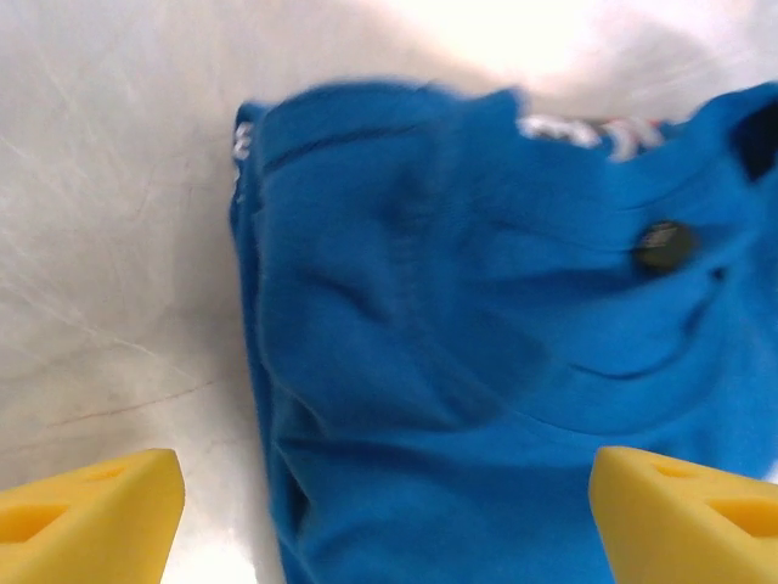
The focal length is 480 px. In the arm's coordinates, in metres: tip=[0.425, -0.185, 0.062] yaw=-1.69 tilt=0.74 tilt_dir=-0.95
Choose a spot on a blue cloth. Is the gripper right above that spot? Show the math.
Blue cloth: at (460, 331)
Where the gripper would land: (371, 466)
Offset right in the image ≈ 0.019 m
Offset up in the image ≈ 0.027 m
Image right, in the arm's axes = (cos(yaw), sin(yaw)) = (cos(-1.69), sin(-1.69)) = (-0.119, -0.993)
Image up, in the arm's axes = (-sin(yaw), cos(yaw)) = (0.993, -0.119)
Move = offset right × image right + offset up × image up = 0.019 × (-0.119, -0.993) + 0.027 × (0.993, -0.119) = (0.025, -0.022) m
Goal = tip + move = (0.425, -0.185) + (0.025, -0.022) = (0.450, -0.207) m
Distance to move = √(0.025² + (-0.022)²) = 0.033 m
Lined up (within 0.02 m)? 0.033 ≥ 0.02, so no
